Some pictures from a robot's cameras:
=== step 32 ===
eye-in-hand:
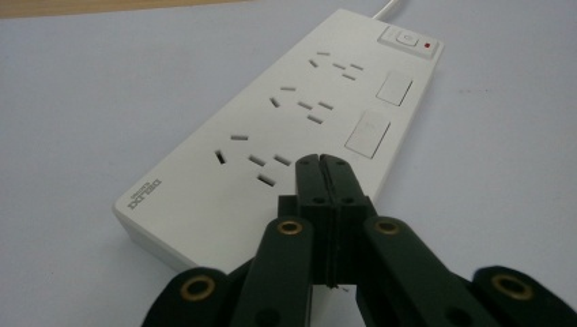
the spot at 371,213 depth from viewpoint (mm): 81
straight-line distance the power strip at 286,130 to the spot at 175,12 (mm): 190
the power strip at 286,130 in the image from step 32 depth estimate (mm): 143
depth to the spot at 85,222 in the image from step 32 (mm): 132
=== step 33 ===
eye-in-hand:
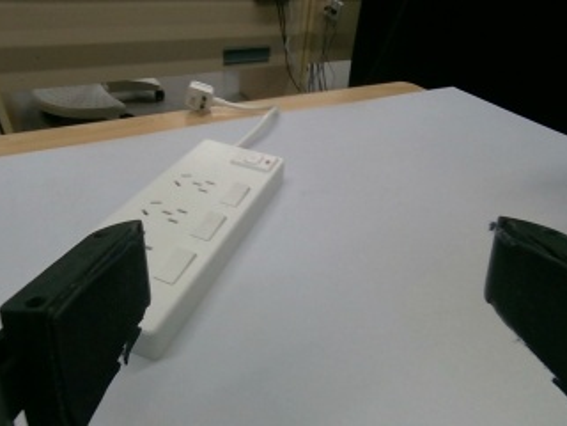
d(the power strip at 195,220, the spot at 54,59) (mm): 1262
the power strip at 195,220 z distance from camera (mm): 280
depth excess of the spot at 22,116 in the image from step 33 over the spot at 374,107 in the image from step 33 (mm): 1046
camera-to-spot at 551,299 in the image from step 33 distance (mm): 74
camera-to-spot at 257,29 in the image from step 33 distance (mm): 1491
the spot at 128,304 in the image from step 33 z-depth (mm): 82
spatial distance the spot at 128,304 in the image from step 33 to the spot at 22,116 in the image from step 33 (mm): 1921
